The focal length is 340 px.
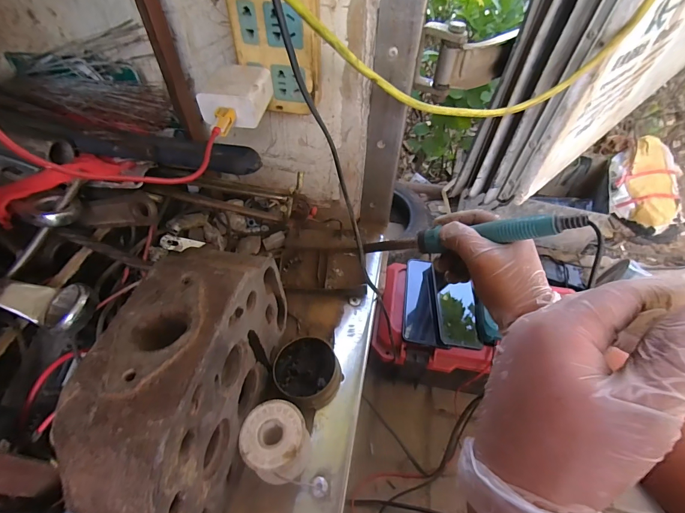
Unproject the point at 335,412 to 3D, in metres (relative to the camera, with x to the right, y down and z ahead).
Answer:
(-0.007, 0.158, 0.349)

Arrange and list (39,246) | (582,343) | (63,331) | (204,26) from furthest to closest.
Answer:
(204,26), (39,246), (63,331), (582,343)

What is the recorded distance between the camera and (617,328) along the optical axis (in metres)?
0.16

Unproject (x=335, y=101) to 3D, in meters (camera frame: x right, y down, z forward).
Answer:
(-0.008, -0.172, 0.381)

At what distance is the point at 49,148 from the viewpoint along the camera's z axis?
1.050 ft

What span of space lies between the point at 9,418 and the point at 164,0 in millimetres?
402

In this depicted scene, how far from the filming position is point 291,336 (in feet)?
1.30

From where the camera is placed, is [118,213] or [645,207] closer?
[118,213]

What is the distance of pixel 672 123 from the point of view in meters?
1.23

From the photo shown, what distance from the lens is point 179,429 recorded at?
19.8 cm

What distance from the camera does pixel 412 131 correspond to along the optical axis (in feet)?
2.52

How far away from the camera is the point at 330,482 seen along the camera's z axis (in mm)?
313

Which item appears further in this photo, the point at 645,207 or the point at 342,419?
the point at 645,207

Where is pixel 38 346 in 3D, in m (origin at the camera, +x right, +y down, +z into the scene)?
(-0.258, 0.077, 0.292)

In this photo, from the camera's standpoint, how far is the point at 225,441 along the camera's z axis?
0.27 meters

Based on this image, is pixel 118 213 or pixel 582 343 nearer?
pixel 582 343

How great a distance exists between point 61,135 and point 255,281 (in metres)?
0.25

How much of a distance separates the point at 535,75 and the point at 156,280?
453mm

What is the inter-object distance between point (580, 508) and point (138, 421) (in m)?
0.22

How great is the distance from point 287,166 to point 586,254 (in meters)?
0.88

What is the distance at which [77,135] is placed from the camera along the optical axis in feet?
1.14

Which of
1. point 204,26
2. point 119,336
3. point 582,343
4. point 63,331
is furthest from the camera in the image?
point 204,26

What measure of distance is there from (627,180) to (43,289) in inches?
51.02
